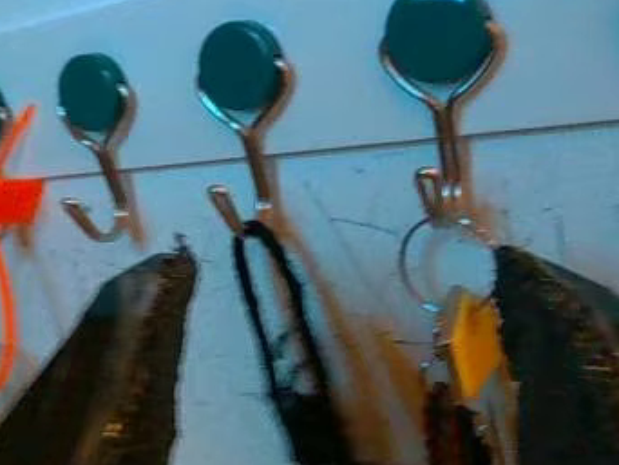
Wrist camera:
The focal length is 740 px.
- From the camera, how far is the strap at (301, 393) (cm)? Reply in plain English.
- Close to 16.6cm.
